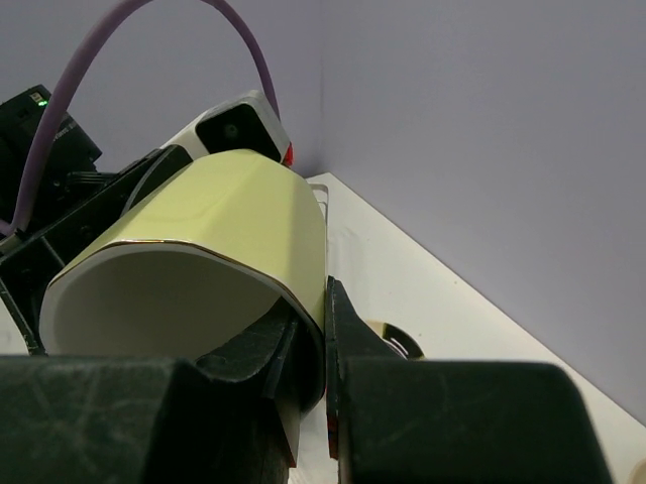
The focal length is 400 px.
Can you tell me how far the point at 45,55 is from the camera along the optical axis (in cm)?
59.7

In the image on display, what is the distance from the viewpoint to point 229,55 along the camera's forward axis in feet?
2.455

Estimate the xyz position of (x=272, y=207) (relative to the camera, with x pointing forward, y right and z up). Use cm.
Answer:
(14.1, -2.1, 1.2)

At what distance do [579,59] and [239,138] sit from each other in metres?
0.403

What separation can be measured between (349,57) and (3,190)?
2.210 ft

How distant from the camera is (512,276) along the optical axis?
0.603 m

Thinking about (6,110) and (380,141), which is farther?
(380,141)

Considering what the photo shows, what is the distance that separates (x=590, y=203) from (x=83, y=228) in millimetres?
512

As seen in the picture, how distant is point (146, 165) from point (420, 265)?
587mm

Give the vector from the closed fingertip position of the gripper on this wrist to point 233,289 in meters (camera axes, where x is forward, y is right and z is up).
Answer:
(0.014, -0.035, -0.002)

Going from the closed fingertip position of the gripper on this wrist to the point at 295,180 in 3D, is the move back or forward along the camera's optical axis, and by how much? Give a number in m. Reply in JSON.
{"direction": "forward", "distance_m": 0.024}

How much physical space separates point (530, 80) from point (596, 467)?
1.798ft

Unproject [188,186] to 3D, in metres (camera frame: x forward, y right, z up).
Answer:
(0.138, -0.050, 0.019)

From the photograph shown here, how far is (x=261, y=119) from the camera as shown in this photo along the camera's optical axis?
0.225 m

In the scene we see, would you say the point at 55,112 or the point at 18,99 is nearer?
the point at 55,112

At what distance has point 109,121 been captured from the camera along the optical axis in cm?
69.3

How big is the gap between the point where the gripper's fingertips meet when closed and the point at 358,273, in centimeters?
55.7

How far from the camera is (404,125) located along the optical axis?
0.702m

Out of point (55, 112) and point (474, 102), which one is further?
point (474, 102)

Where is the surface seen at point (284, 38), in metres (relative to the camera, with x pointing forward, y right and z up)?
(0.790, -0.094, 0.403)

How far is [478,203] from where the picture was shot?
24.23 inches

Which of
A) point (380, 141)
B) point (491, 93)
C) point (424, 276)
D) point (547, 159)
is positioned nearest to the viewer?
point (547, 159)

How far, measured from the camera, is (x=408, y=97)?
672 mm

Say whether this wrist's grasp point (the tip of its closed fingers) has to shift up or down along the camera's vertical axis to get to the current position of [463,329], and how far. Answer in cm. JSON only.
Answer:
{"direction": "down", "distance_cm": 11.9}

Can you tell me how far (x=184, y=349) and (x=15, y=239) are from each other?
0.332 ft

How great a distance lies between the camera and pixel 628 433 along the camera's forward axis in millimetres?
487

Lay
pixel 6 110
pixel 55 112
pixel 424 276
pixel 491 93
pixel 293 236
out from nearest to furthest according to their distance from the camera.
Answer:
1. pixel 293 236
2. pixel 55 112
3. pixel 6 110
4. pixel 491 93
5. pixel 424 276
